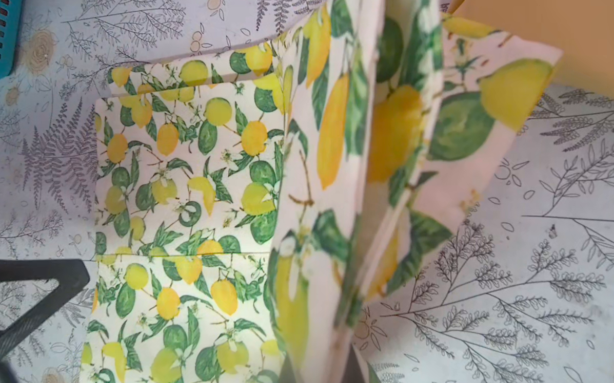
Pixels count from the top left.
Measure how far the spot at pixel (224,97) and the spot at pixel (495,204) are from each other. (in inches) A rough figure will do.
about 8 in
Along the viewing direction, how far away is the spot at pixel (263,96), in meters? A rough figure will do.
about 0.24 m
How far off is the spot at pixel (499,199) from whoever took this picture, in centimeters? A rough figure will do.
about 20 cm
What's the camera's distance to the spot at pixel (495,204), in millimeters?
about 199 mm
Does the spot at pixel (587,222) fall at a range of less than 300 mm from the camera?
yes
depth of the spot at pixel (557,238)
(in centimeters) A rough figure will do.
about 19 cm
